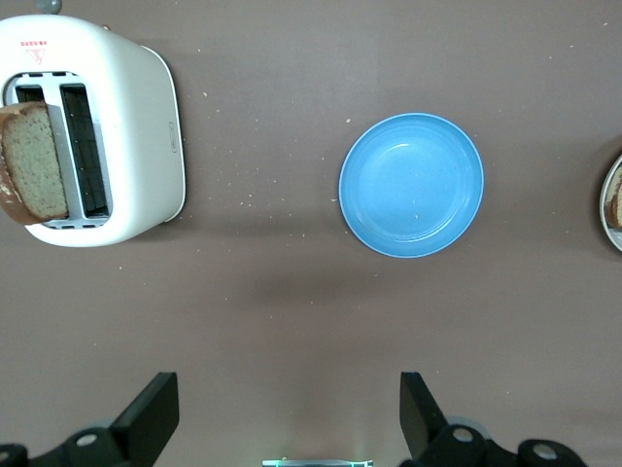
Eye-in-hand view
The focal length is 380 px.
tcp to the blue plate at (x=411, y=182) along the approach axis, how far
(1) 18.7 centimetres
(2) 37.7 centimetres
(2) 37.7 centimetres
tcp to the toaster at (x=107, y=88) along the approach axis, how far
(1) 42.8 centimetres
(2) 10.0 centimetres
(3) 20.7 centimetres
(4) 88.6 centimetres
(3) 20.7 centimetres
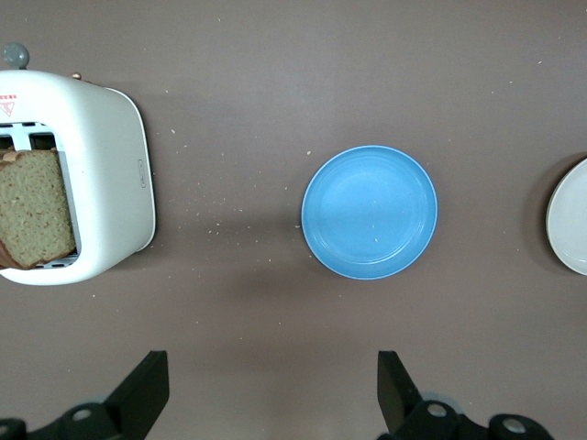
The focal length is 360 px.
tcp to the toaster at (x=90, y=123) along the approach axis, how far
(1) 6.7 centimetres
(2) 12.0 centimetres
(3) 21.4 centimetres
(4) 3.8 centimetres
(3) 21.4 centimetres
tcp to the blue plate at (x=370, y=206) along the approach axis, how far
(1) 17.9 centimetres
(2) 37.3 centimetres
(2) 37.3 centimetres
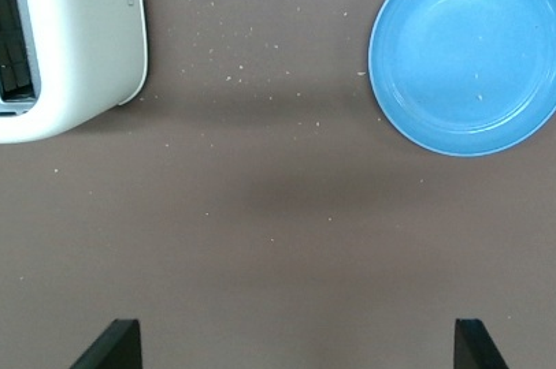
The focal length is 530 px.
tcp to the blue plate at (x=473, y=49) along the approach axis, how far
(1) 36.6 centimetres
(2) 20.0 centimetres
(1) 36.6 centimetres
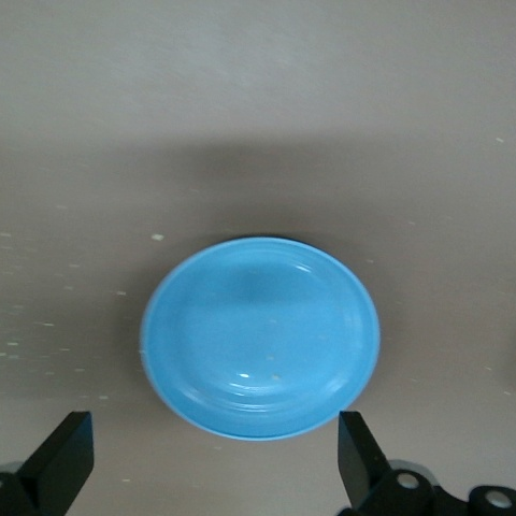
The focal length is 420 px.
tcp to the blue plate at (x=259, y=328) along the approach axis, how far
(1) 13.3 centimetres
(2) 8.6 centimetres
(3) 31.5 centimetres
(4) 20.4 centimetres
(4) 20.4 centimetres
